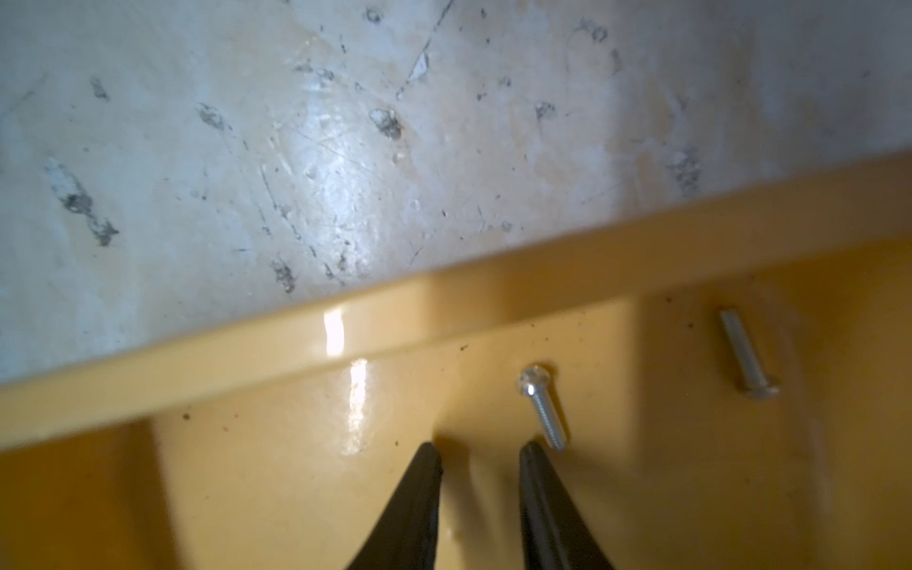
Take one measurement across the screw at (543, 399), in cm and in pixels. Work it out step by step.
True span: about 2.4 cm
Edges: (526, 368), (566, 440)
Apparent span = sqrt((566 - 526)^2 + (440 - 368)^2) = 82 px
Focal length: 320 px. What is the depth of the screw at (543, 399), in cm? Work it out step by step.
Distance = focal length * true span / apparent span = 320 * 2.4 / 82 = 9.4 cm
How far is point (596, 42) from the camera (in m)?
0.082
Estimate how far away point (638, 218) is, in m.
0.086
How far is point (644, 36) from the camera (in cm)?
8.1
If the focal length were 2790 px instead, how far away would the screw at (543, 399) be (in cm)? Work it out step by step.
Distance = focal length * true span / apparent span = 2790 * 2.4 / 82 = 81.7 cm
